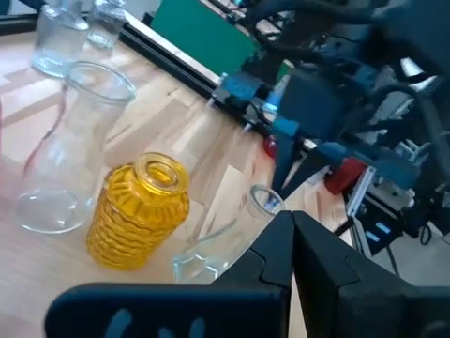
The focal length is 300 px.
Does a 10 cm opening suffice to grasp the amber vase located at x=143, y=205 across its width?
Yes

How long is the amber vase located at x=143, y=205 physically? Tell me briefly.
In real life, the amber vase located at x=143, y=205 is about 10.9 cm long.

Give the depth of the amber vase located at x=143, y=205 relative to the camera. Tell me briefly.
The amber vase located at x=143, y=205 sits 23.2 cm from the camera.

